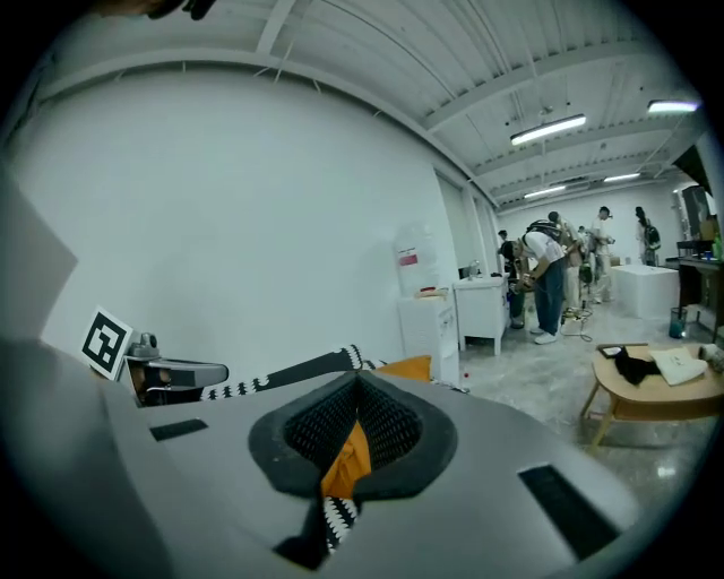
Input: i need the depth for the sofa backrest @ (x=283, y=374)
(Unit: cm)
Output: 67.9cm
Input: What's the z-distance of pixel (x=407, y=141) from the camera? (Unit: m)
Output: 1.633m
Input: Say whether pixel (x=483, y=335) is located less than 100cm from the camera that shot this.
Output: no
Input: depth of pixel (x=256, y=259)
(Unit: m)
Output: 0.698m
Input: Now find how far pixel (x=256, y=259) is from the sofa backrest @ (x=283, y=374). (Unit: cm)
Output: 53.8cm
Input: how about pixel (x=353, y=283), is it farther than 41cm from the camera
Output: yes
